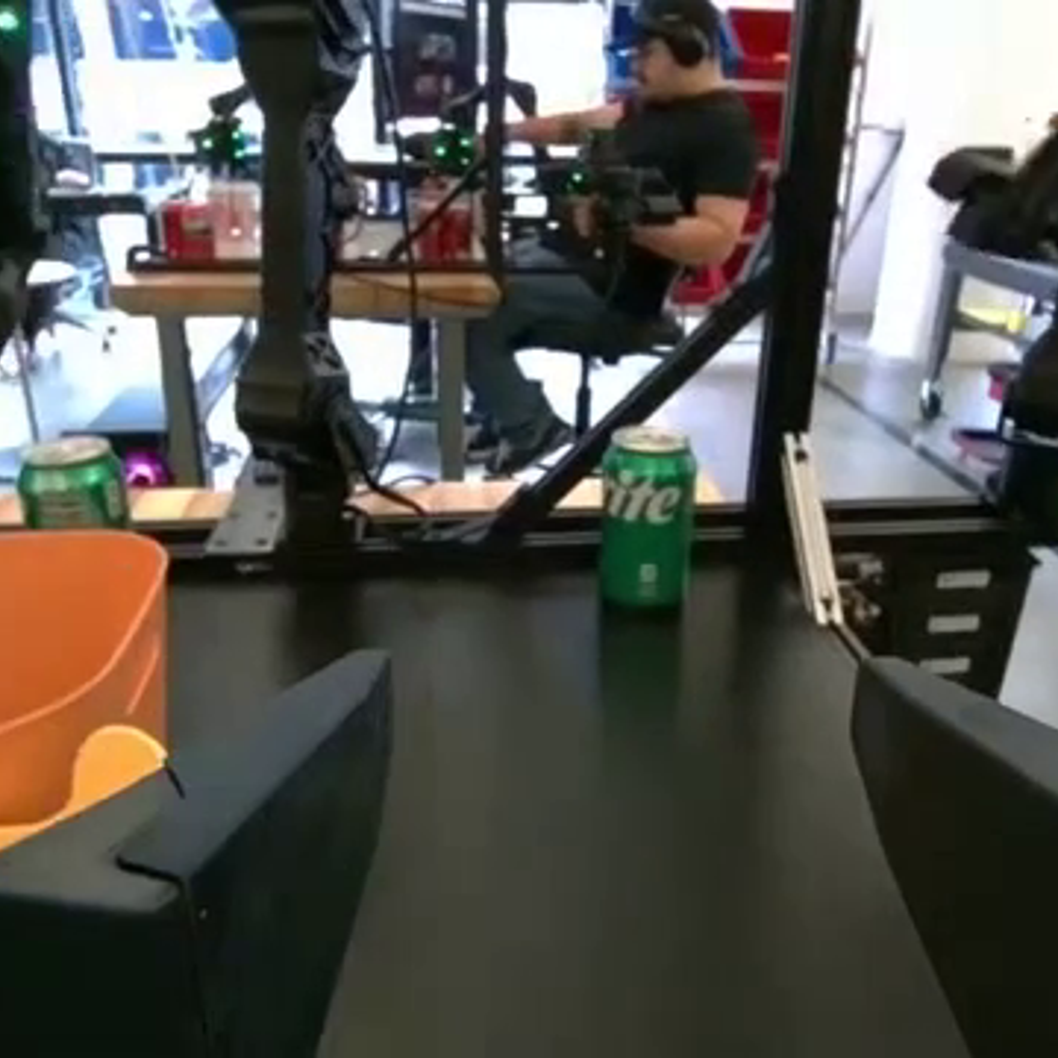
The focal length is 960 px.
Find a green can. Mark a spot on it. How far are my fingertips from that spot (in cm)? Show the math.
Where the fingertips would meet: at (628, 701), depth: about 11.0 cm
Green can: at (645, 459), depth: about 64.4 cm
Ahead = object depth - fingertip depth = 64.4 - 11.0 = 53.4 cm
Right of the fingertips: about 6.1 cm
Down from the fingertips: about -7.0 cm
Total distance = sqrt(ahead^2 + right^2 + down^2) = sqrt(53.4^2 + 6.1^2 + (-7.0)^2) = 54.2 cm
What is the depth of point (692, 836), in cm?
47.7
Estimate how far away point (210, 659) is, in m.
0.62
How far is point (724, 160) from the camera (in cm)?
205.1
